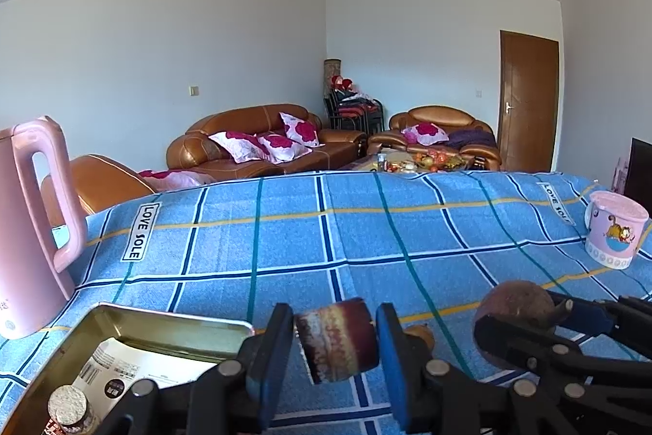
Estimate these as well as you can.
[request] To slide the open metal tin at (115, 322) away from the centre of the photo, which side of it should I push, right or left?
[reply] right
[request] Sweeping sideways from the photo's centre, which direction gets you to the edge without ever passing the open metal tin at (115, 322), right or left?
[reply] right
